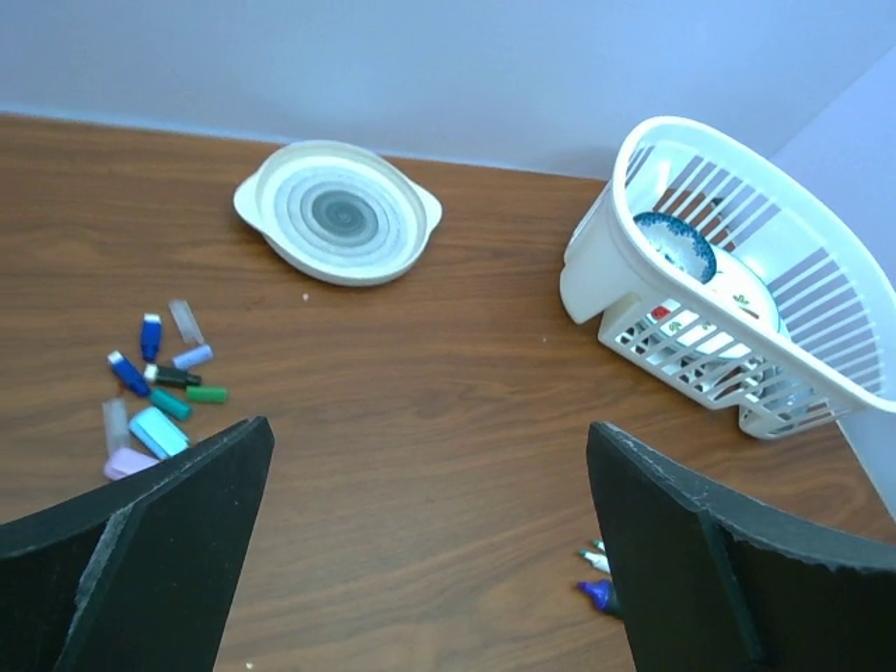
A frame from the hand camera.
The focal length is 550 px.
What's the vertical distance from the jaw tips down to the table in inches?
12.6 inches
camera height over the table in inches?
17.8 inches
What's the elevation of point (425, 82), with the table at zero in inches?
3.9 inches
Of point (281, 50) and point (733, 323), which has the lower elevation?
point (281, 50)
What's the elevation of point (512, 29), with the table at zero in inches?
7.0 inches
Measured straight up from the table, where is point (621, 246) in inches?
5.4 inches
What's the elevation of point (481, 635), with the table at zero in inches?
0.0 inches
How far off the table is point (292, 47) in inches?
4.3 inches
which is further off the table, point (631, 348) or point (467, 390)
point (631, 348)
